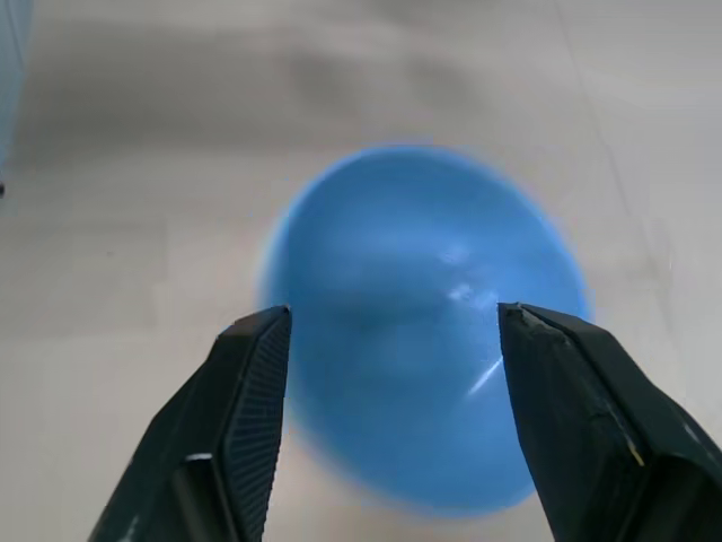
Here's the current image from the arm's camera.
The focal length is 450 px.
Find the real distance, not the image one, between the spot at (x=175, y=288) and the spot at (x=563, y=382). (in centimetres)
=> Close to 19.4 cm.
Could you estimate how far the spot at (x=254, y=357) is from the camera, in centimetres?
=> It's about 7.2 cm away.
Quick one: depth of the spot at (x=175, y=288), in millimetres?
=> 220 mm or so.
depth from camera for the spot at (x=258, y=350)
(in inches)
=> 2.9 in or so.
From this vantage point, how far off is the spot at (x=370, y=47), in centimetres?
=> 30.5 cm, roughly.
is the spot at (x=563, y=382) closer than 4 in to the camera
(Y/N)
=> Y
